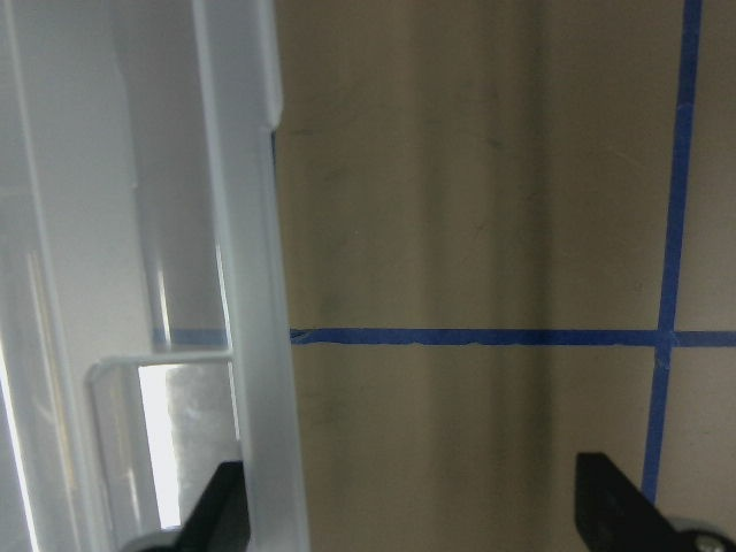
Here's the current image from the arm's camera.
Need the closer of point column 220, row 183 and point column 331, row 520 to the camera. Answer: point column 220, row 183
the depth at point column 519, row 451? No need to be exact. Answer: 336 millimetres
Tell me the distance from the viewpoint to point column 505, row 389. No need to be exact. Answer: 329 millimetres
Please tell me the depth of point column 298, row 177 as seen from the camera. No need to be exact. Answer: 308 millimetres
Depth to point column 398, row 427, please. No need to be exact. Answer: 333 millimetres
What depth does the camera see point column 365, row 97 at? No need to be exact. Answer: 302 millimetres
Point column 505, row 389 and point column 298, row 177: distance? No need to be exact. Answer: 179 millimetres
